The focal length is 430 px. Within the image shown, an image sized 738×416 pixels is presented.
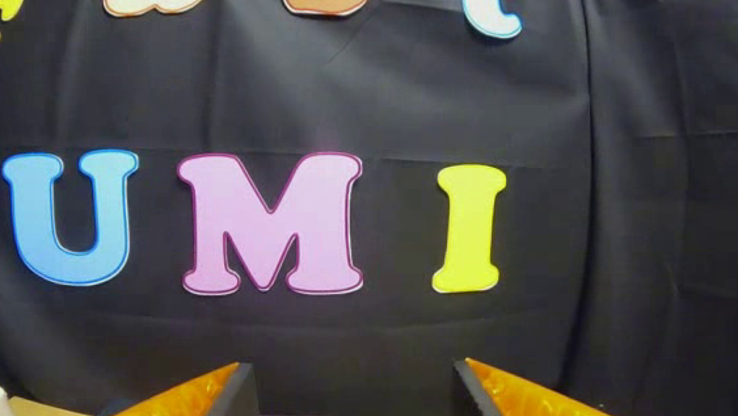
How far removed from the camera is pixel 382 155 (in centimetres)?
87.8

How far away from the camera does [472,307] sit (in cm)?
92.3

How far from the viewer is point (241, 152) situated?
82.0cm

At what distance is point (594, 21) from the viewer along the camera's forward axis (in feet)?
3.23

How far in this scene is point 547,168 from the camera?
96.7 cm

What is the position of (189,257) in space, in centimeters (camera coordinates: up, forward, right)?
(-11.6, 79.7, -35.5)

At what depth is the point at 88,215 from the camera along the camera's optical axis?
752mm

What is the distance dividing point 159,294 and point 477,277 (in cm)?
68.1

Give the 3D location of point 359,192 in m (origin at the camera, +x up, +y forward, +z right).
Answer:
(0.036, 0.868, -0.018)

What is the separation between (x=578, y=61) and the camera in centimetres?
100.3

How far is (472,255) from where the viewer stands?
0.92 metres

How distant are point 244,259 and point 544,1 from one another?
3.506ft

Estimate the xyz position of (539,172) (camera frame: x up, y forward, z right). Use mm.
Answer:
(94, 961, 405)

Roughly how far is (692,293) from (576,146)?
1.668ft

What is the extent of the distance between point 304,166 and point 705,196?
2.819ft

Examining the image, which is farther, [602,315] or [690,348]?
[602,315]

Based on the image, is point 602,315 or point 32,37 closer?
point 32,37

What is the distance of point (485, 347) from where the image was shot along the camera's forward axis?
933mm

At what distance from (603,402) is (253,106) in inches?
46.96

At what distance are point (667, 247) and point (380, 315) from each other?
677 millimetres

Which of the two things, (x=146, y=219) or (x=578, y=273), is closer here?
(x=146, y=219)
